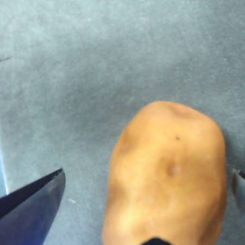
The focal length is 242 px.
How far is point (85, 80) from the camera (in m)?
0.176
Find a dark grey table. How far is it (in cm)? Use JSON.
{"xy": [111, 64], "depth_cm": 17.7}
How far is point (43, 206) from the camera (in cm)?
8.9
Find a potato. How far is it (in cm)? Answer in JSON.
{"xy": [167, 178], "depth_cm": 10.2}
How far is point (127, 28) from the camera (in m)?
0.182
